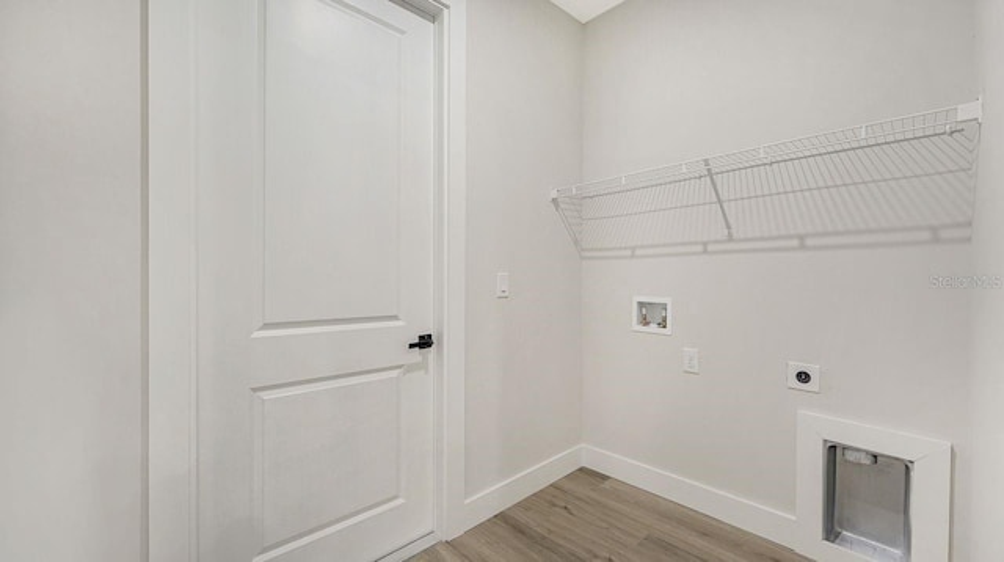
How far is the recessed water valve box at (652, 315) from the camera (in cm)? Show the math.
Opposite edges: (632, 315), (671, 315)
Actual span ≈ 21.1 cm
Span in pixels = 671 − 632 = 39 px
Focal length ≈ 400 px
Depth = focal length × actual span / span in pixels = 400 × 21.1 / 39 = 216.4 cm
